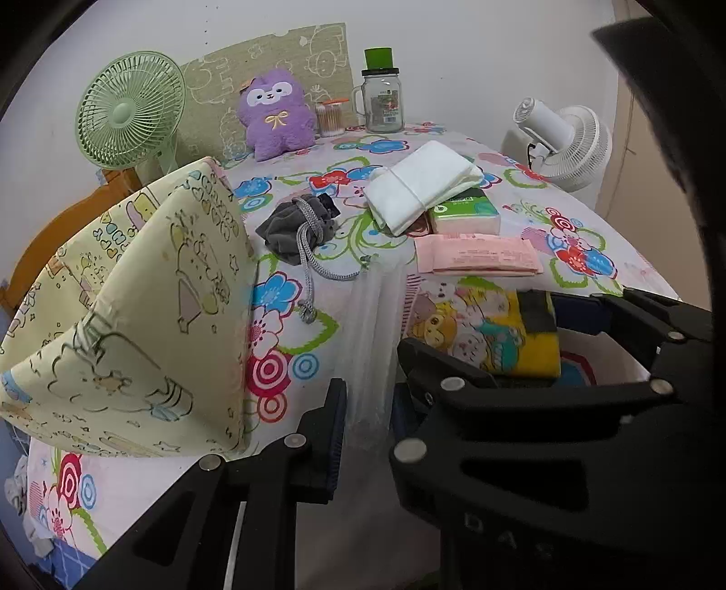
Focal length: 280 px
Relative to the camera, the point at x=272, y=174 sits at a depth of 0.371 m.
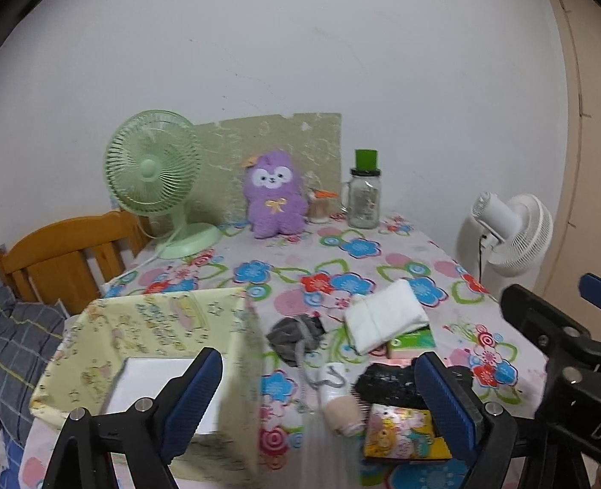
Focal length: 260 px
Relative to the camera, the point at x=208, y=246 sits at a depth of 0.592 m.
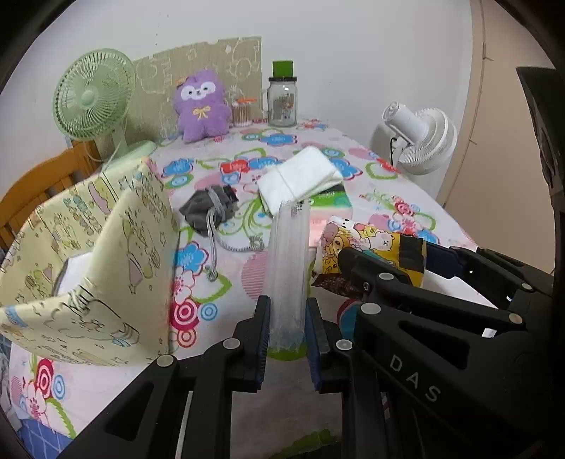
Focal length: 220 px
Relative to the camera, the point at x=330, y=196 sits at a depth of 0.231 m.
